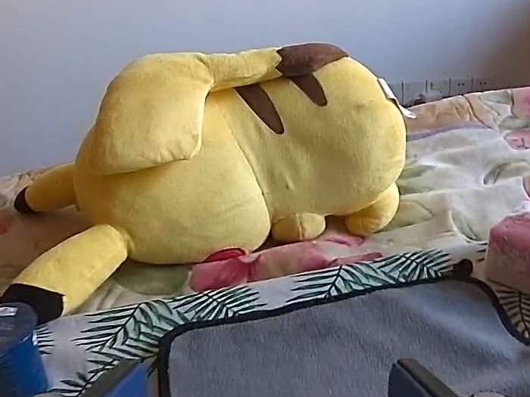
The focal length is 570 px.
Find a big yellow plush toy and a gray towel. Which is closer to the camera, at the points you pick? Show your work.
Big yellow plush toy: pixel (205, 154), depth: about 58.3 cm
Gray towel: pixel (285, 393), depth: about 40.6 cm
Comparison: 40.6 < 58.3
Closer: gray towel
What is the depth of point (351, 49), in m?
1.617
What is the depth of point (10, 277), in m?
0.616
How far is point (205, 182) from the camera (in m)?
0.585
